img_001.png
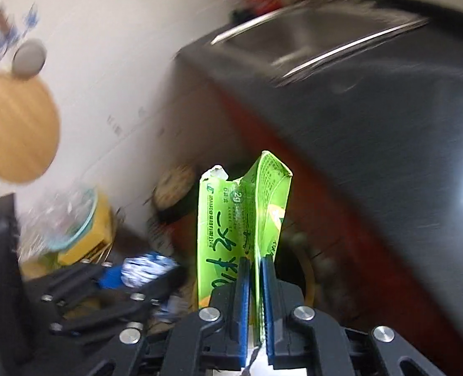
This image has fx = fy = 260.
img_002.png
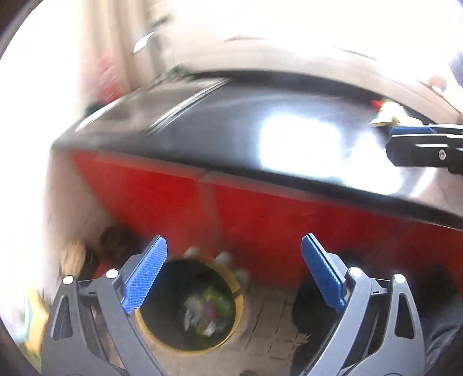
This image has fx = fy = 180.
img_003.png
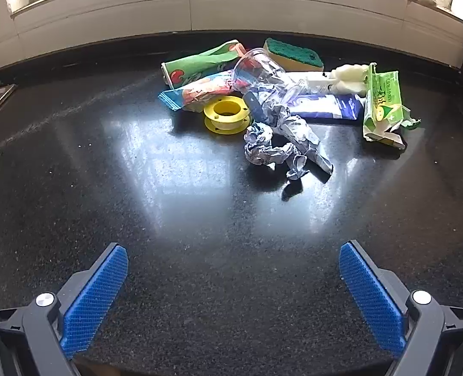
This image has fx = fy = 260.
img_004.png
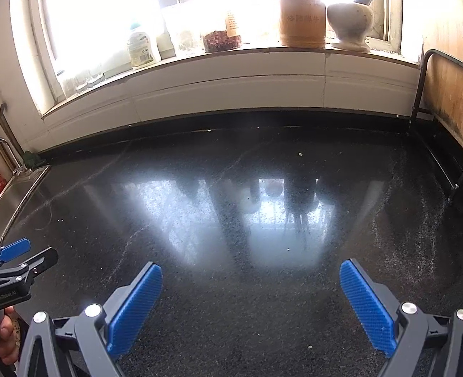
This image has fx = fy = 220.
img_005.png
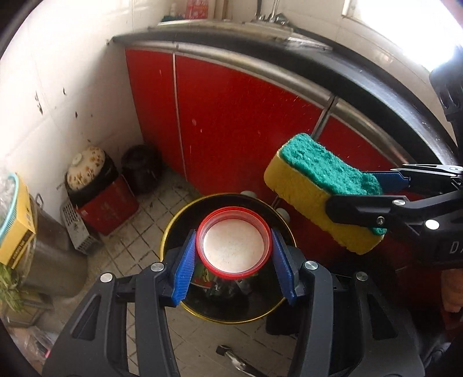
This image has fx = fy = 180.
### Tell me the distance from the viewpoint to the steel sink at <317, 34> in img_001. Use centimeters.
42.5 cm

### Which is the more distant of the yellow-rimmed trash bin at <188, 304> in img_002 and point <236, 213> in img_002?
The yellow-rimmed trash bin at <188, 304> in img_002

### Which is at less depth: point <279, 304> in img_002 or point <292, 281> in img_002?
Point <292, 281> in img_002

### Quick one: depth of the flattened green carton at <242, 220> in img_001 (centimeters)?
14.0 cm

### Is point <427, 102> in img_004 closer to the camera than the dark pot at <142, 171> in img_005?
Yes

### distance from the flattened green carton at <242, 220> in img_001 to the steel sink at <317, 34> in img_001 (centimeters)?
46.4 cm

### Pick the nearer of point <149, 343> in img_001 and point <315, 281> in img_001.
Point <149, 343> in img_001

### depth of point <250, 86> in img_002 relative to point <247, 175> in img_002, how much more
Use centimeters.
26.2 cm

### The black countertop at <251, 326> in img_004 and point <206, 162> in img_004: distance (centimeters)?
29.5 cm

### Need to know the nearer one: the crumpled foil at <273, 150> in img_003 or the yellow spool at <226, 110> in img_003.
The crumpled foil

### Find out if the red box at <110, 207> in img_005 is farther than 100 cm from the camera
No

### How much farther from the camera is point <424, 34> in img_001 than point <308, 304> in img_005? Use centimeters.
24.3 cm

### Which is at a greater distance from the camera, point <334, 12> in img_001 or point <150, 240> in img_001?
Point <150, 240> in img_001

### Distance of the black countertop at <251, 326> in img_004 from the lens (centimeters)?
19.6 cm

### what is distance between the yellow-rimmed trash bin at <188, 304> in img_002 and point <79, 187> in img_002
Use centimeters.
76.3 cm

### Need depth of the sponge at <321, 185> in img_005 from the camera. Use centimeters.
10.3 cm

